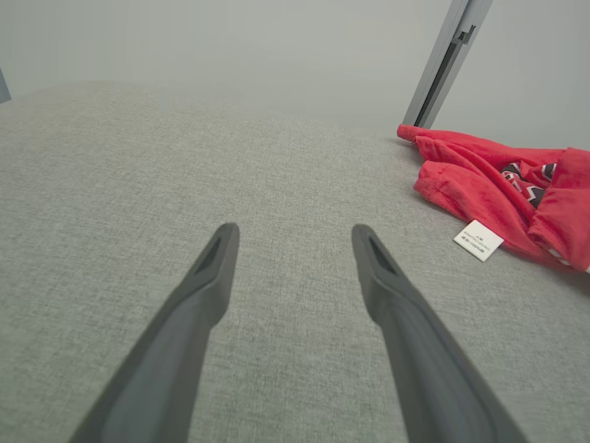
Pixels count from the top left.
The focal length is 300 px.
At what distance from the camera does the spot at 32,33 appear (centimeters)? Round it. 64 cm
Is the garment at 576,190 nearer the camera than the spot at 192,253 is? Nope
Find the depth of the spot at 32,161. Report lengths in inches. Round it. 9 in
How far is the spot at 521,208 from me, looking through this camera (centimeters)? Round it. 25 cm
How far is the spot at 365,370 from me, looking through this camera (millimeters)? 150 mm
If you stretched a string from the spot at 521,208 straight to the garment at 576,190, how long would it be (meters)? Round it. 0.04 m
